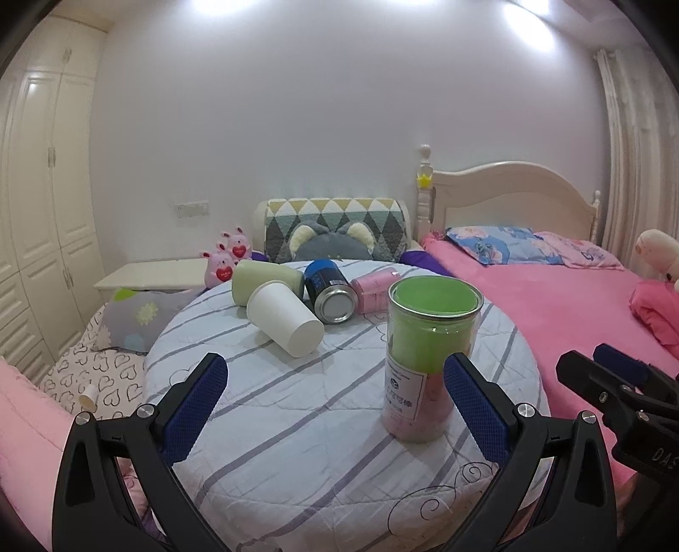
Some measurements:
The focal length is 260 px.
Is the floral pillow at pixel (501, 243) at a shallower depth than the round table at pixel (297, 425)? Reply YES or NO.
NO
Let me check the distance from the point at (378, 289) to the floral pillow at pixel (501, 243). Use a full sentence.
The distance from the point at (378, 289) to the floral pillow at pixel (501, 243) is 105.9 centimetres.
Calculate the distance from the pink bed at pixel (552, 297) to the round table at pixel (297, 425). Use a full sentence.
The Euclidean distance from the pink bed at pixel (552, 297) to the round table at pixel (297, 425) measures 96.2 centimetres.
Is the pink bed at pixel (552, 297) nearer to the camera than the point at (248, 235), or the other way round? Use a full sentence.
Looking at the point at (248, 235) and the pink bed at pixel (552, 297), what sits nearer the lens is the pink bed at pixel (552, 297).
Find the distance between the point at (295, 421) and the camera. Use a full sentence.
The camera is separated from the point at (295, 421) by 21.1 centimetres.
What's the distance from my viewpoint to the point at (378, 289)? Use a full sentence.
In camera coordinates, the point at (378, 289) has a depth of 37.3 centimetres.
